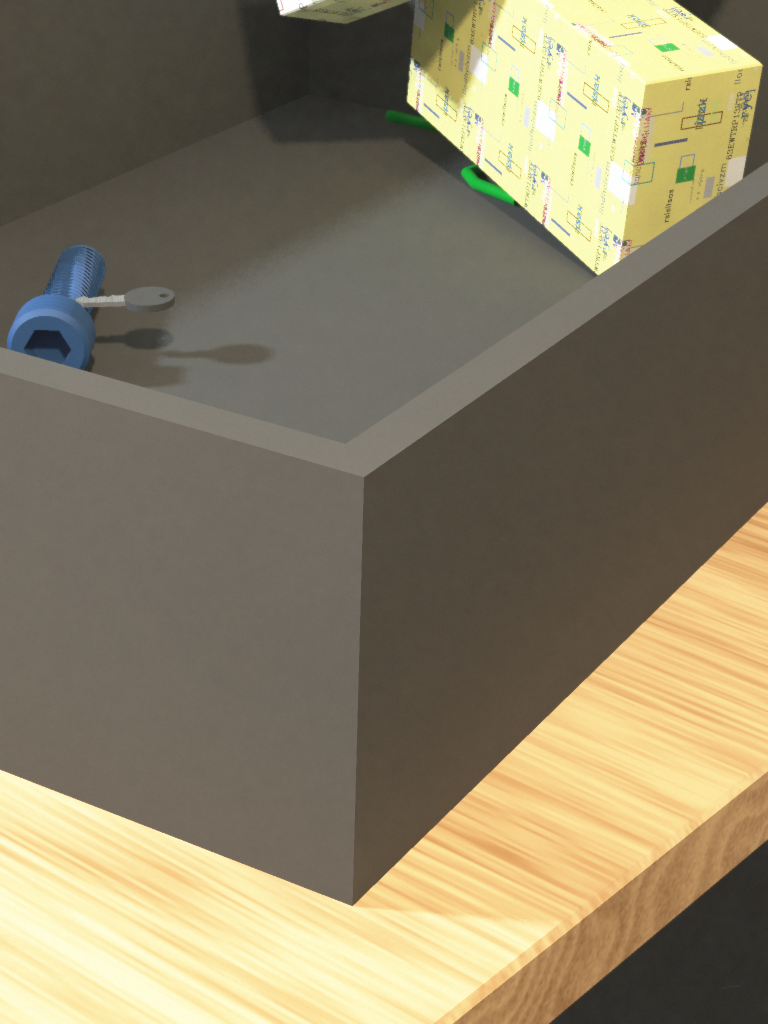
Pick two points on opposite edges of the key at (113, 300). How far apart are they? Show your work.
Real size: about 3.8 cm
Edges: (76, 300), (174, 300)
Size in pixels = 174 - 76 = 98 px
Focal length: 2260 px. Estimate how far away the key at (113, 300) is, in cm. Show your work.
Depth = focal length * real size / size in pixels = 2260 * 3.8 / 98 = 87.6 cm
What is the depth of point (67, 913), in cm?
56.2
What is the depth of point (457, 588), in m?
0.574
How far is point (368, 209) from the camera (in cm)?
103.2
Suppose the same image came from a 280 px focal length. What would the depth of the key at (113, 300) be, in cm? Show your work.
Depth = focal length * real size / size in pixels = 280 * 3.8 / 98 = 10.9 cm
